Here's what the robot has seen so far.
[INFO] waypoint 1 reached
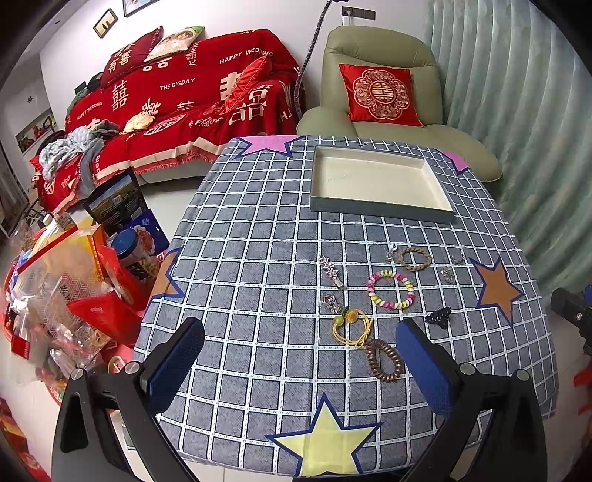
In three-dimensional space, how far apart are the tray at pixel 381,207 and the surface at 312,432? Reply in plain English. Around 36.2 centimetres, point to point.
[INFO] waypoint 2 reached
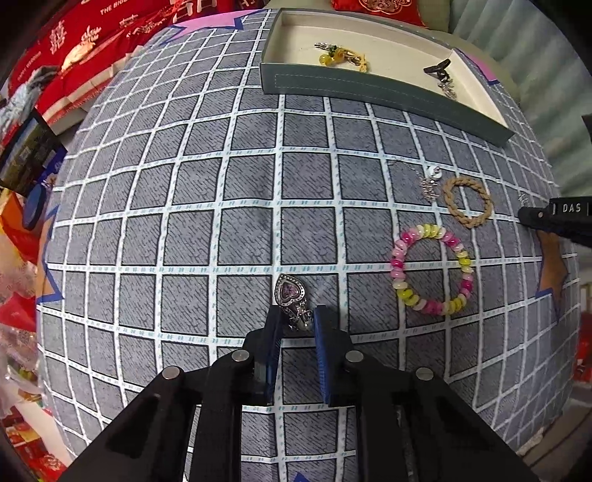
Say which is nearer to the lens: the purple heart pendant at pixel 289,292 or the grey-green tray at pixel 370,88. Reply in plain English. The purple heart pendant, it seems.
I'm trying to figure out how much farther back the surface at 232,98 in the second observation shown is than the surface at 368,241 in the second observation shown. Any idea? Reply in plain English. Close to 2.4 centimetres.
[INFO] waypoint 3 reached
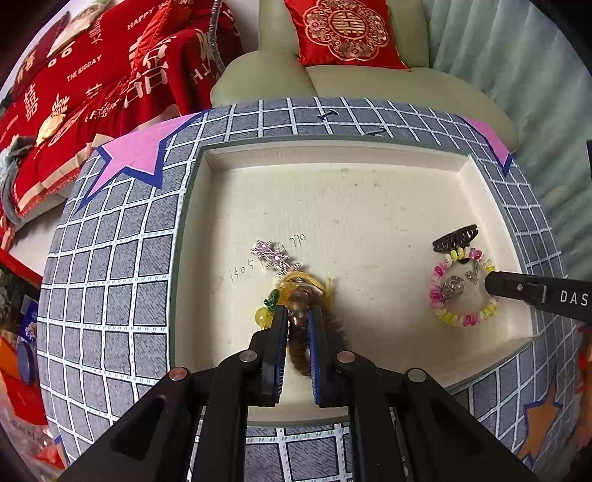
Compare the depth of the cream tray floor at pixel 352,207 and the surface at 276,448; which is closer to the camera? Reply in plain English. That's the surface at 276,448.
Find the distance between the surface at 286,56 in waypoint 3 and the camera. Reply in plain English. Maybe 52.2 centimetres.
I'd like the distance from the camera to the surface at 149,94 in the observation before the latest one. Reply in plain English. I'd estimate 16.8 centimetres.
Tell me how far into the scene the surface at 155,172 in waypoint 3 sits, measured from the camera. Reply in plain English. Roughly 21.0 centimetres from the viewpoint.
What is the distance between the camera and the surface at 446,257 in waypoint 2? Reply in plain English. It's about 14.0 centimetres away.
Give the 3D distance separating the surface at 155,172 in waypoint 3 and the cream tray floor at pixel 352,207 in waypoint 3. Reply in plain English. Somewhere around 21.5 centimetres.
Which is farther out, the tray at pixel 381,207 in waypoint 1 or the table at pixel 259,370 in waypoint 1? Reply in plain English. I'd go with the tray.
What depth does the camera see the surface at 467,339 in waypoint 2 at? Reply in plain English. Approximately 12.8 centimetres.
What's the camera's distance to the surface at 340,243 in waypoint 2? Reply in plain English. About 13.8 centimetres.
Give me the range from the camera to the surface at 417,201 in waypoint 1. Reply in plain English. It's roughly 42.5 centimetres from the lens.
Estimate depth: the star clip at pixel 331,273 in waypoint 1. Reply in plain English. It's 32.6 centimetres away.
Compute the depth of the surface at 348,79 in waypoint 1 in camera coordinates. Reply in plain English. I'd say 92.8 centimetres.
